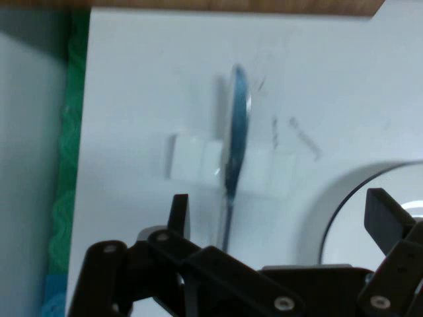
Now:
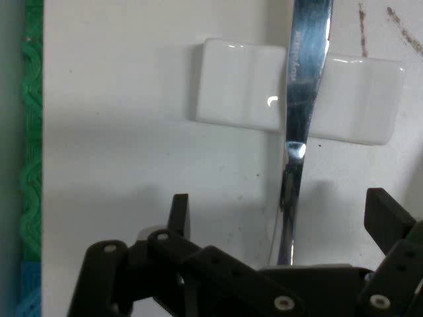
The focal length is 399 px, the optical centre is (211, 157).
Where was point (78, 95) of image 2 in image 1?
[101, 160]
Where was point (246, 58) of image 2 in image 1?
[201, 146]
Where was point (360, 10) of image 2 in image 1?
[273, 119]
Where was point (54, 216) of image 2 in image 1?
[80, 235]
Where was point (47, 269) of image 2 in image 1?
[73, 269]
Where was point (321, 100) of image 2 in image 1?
[245, 172]
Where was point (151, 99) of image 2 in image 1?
[145, 165]
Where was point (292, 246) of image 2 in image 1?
hidden
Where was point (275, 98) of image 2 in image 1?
[218, 170]
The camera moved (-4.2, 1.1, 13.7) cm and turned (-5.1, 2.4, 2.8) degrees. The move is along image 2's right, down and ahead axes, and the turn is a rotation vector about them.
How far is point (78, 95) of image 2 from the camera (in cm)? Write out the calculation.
Match in image 1: (101, 160)
Lens distortion: small
Without the rotation = (101, 160) rotated by (5.1, -2.4, -2.8) degrees = (82, 130)
Parallax in y = 130 - 95 = 35 px
Pixels from centre = 130 - 157 = -27 px
Depth = (focal length · move down - pixels from centre · move ahead) / parallax = (399 · 1.1 - (-27) · 13.7) / 35 = (438.9 - (-369.9)) / 35 = 808.8 / 35 = 23.1 cm
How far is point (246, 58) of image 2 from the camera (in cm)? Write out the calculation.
Match in image 1: (201, 146)
Lens distortion: small
Without the rotation = (201, 146) rotated by (5.1, -2.4, -2.8) degrees = (183, 111)
Parallax in x = 183 - 246 = -63 px
Pixels from centre = 183 - 211 = -28 px
Depth = (focal length · move right - pixels from centre · move ahead) / parallax = (399 · (-4.2) - (-28) · 13.7) / (-63) = (-1675.8 - (-383.6)) / (-63) = -1292.2 / (-63) = 20.5 cm
